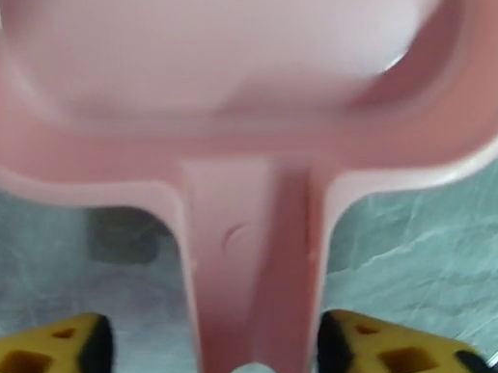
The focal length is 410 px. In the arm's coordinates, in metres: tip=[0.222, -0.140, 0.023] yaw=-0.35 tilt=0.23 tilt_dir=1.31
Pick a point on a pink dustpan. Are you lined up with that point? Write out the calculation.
Pink dustpan: at (229, 3)
Spot straight below the gripper: (228, 328)
Error right in the picture ≈ -0.001 m
Error up in the picture ≈ 0.075 m
Picture right, in the arm's axes = (cos(yaw), sin(yaw)) = (cos(-0.35), sin(-0.35)) = (0.939, -0.343)
Picture up, in the arm's axes = (-sin(yaw), cos(yaw)) = (0.343, 0.939)
Move = error right · picture right + error up · picture up = -0.001 · (0.939, -0.343) + 0.075 · (0.343, 0.939) = (0.025, 0.071) m
New position = tip + move = (0.222, -0.140) + (0.025, 0.071) = (0.247, -0.069) m
Length of the move = √(0.025² + 0.071²) = 0.075 m
Lined up (within 0.02 m)? 0.075 ≥ 0.02, so no
